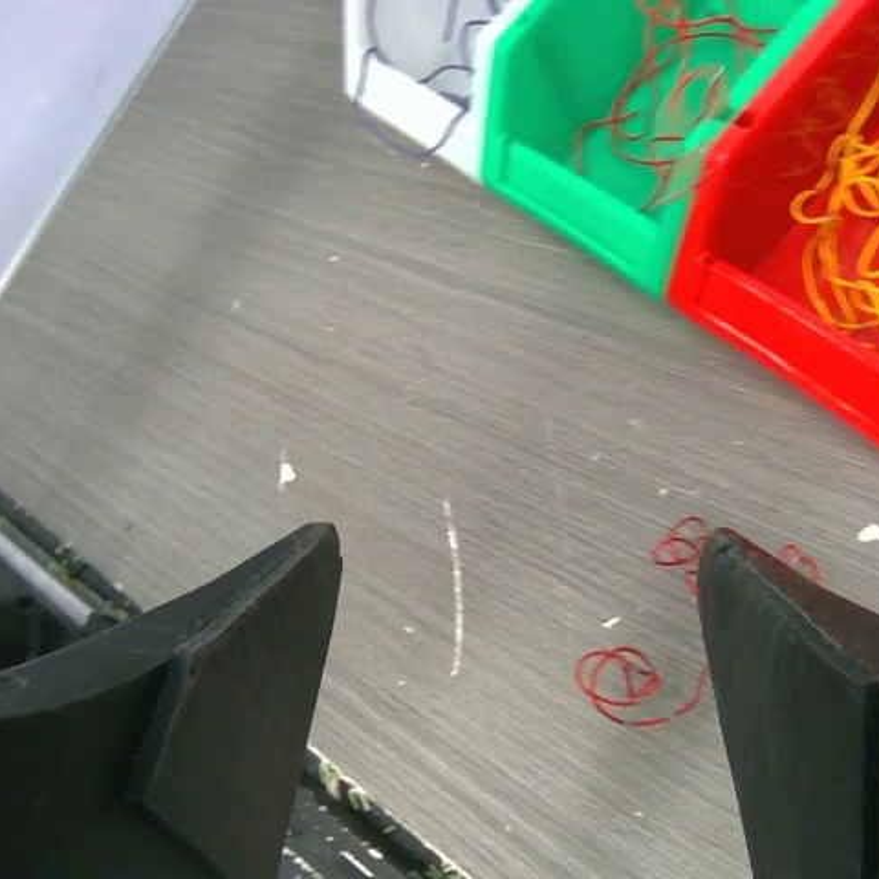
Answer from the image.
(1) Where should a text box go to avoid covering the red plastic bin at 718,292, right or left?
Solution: left
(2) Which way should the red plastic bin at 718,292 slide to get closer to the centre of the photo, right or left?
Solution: left
